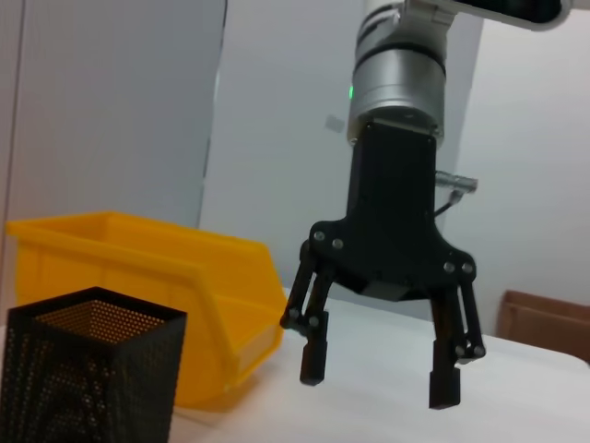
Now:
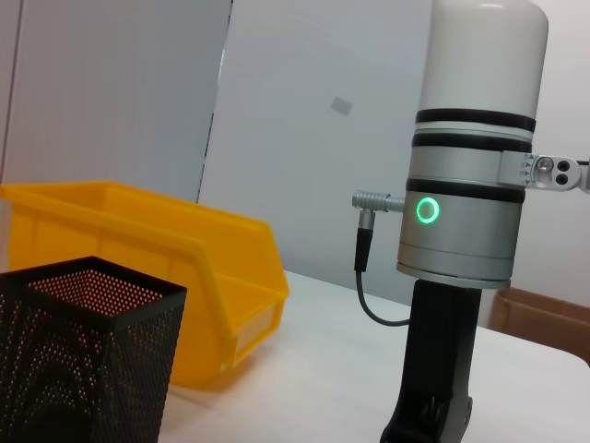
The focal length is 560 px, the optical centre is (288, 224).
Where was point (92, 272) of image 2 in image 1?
[96, 302]
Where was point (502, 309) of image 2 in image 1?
[509, 315]
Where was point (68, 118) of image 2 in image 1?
[68, 153]
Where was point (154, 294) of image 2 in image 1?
[156, 320]
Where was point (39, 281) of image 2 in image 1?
[46, 314]
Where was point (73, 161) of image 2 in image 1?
[74, 194]
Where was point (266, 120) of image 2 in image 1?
[261, 142]
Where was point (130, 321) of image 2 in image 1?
[133, 348]
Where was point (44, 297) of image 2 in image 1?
[51, 329]
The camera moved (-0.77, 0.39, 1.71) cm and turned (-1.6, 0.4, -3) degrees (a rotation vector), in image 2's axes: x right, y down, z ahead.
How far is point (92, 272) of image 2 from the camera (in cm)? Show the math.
Match in image 1: (96, 302)
Lens distortion: small
Corrected for the turn = (96, 302) rotated by (1.6, -0.4, 3) degrees = (89, 276)
Shift in y = 276 − 272 = 4 px, too small to triangulate
Depth by eye ≈ 35.4 cm
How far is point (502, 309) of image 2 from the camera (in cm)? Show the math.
Match in image 1: (509, 315)
Lens distortion: small
Corrected for the turn = (509, 315) rotated by (1.6, -0.4, 3) degrees = (499, 310)
Shift in x = 499 − 502 = -3 px, too small to triangulate
Depth by eye ≈ 260.6 cm
